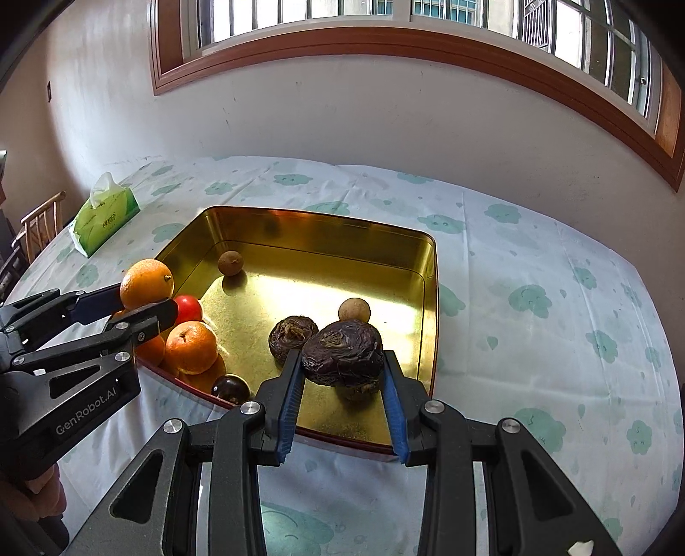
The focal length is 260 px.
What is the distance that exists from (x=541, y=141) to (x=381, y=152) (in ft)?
1.168

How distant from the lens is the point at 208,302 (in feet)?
0.751

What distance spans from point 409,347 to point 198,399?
17.0cm

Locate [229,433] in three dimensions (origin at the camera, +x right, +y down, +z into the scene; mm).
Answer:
(-32, 41, 63)

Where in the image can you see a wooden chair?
[39, 227]

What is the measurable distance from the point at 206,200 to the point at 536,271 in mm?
486

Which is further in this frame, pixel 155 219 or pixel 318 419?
pixel 155 219

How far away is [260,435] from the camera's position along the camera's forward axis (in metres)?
0.069

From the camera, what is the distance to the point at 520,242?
0.302m

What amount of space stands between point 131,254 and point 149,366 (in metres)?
0.250

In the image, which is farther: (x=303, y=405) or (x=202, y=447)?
(x=303, y=405)

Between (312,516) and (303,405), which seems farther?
(303,405)

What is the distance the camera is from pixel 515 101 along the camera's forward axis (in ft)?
1.061

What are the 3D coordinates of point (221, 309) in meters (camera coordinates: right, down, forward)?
(-0.110, 0.017, 0.224)

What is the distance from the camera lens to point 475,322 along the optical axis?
0.215 m

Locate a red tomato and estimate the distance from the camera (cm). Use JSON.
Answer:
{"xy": [189, 309], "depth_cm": 19.1}

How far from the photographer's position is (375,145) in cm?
50.9

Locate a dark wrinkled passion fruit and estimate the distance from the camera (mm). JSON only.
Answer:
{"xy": [343, 353], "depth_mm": 107}

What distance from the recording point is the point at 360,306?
7.87 inches

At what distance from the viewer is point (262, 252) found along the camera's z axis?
275 mm
